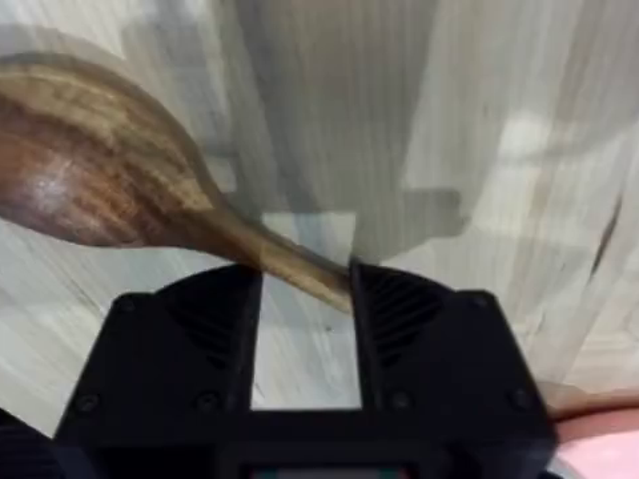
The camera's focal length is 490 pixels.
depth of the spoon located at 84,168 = 150 mm
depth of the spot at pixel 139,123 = 143 mm
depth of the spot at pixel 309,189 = 176 mm
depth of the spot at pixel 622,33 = 135 mm
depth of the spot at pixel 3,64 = 130 mm
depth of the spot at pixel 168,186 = 160 mm
